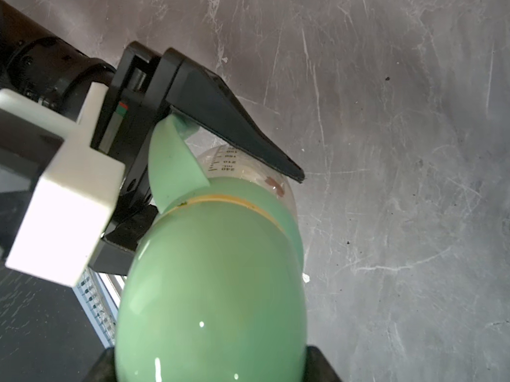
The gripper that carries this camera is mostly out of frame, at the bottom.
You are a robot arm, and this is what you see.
The vertical component of the dome cap @ column 211, row 298's offset from the gripper axis, in the wrist image, is 30 mm up.
To be in line with the dome cap @ column 211, row 298, the fingertips should slide 1 mm to the left.
